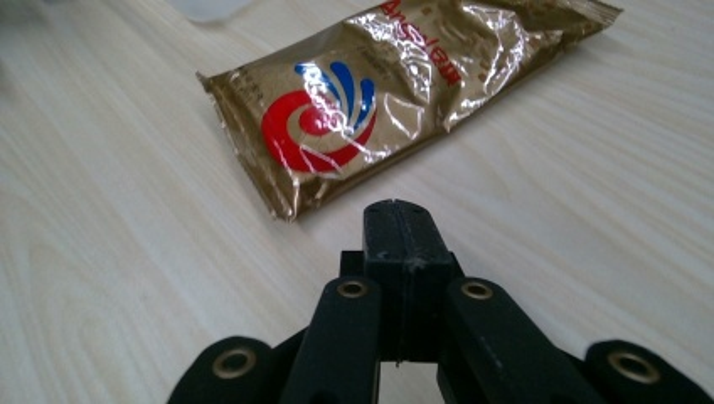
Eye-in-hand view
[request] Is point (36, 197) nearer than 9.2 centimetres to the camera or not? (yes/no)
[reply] No
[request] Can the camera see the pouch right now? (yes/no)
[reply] Yes
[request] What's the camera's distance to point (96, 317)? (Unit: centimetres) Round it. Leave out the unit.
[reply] 16
